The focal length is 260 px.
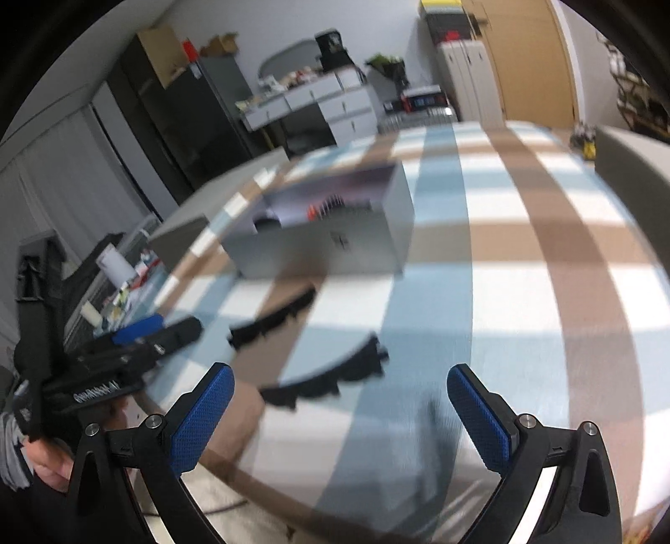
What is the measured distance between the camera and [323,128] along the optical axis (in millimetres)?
1810

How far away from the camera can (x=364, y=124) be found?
146.0cm

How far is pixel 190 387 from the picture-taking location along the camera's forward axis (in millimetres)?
202

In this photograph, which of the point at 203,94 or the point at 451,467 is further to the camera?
the point at 203,94

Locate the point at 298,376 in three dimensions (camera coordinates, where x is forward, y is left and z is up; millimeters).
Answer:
(173, 31, -61)

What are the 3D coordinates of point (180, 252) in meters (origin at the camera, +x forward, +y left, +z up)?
(0.617, 0.453, 0.106)

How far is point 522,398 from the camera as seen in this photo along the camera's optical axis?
10.6cm

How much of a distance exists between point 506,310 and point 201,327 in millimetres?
208

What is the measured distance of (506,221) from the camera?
20.1 centimetres

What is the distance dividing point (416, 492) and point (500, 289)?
141 millimetres

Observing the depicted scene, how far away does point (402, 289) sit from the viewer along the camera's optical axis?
194 mm

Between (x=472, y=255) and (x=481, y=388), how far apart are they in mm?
136

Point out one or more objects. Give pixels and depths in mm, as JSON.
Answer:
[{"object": "grey open box", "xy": [323, 247], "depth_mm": 209}]

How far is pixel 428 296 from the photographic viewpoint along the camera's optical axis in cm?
18.0

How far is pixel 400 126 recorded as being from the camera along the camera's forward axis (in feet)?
3.953

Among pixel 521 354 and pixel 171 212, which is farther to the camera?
pixel 171 212

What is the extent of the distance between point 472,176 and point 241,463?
378 millimetres

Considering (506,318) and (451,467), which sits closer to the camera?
(451,467)
